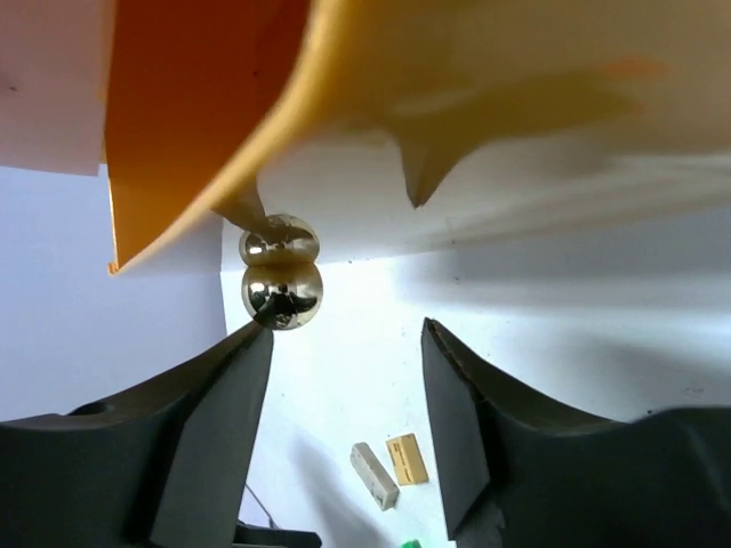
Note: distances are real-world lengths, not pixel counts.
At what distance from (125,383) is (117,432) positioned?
2.566ft

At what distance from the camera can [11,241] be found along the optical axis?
26.08 inches

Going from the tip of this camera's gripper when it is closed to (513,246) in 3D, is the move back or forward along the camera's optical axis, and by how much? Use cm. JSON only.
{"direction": "forward", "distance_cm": 7.7}

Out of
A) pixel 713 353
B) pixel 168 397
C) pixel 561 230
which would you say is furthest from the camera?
pixel 561 230

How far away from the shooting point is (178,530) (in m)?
0.08

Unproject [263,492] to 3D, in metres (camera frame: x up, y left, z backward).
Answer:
(-0.326, 0.158, -0.684)

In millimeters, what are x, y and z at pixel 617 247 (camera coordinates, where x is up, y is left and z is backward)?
(14, -103, -181)

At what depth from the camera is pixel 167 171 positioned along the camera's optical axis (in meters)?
0.21

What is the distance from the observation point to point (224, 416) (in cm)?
10.0

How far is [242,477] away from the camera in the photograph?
0.384 feet

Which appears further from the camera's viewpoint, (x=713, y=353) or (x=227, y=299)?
(x=227, y=299)

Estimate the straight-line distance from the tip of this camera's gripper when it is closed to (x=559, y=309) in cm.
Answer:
11.3

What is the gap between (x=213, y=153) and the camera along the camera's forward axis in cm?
21.7

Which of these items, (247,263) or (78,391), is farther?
(78,391)

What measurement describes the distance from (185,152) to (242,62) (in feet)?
0.18

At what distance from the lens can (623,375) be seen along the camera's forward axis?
18.4 centimetres

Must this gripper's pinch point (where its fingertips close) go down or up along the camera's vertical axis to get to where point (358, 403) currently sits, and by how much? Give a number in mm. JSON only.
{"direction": "down", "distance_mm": 89}

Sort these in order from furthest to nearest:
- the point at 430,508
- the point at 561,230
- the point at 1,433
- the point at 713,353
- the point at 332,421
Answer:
the point at 332,421 > the point at 430,508 > the point at 561,230 > the point at 713,353 > the point at 1,433

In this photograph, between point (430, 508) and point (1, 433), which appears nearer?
point (1, 433)

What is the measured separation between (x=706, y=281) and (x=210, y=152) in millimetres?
214

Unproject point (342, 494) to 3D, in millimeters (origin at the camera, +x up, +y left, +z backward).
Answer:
(-209, 23, -434)

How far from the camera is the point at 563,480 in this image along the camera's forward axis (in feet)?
0.17

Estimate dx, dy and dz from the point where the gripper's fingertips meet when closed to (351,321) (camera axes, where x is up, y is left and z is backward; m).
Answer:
(-0.018, 0.006, -0.233)

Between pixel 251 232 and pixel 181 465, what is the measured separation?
57 millimetres

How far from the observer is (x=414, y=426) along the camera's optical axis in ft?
1.04

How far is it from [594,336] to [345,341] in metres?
0.23

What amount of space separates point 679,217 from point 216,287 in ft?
2.47
